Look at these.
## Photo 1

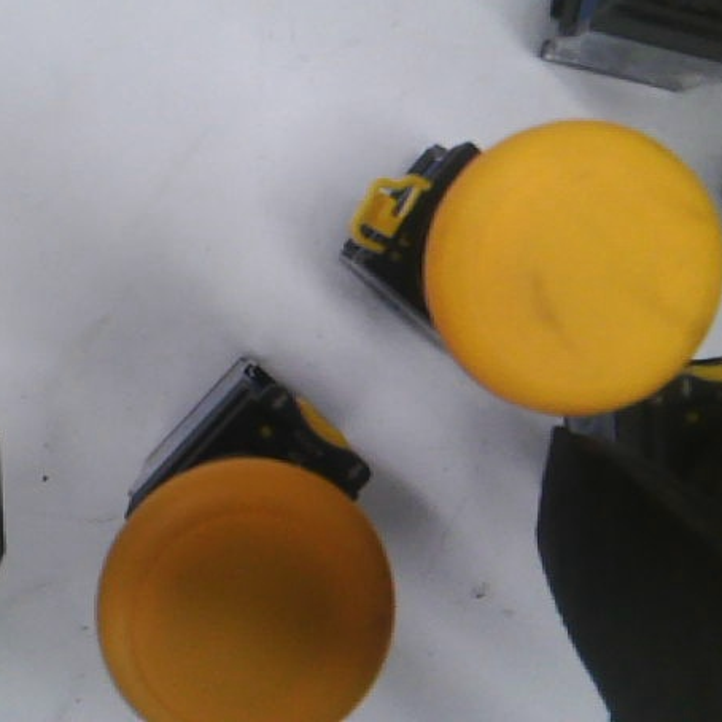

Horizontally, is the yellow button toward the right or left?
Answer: right
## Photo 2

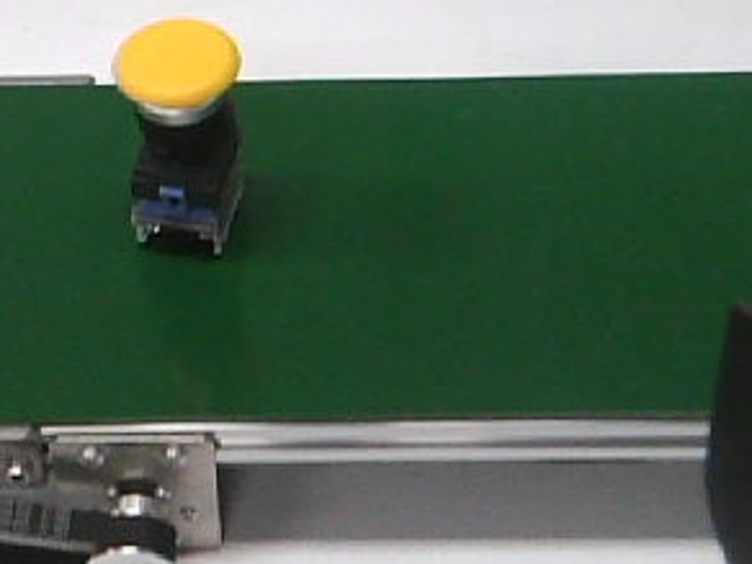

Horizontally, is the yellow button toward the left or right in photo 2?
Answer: left
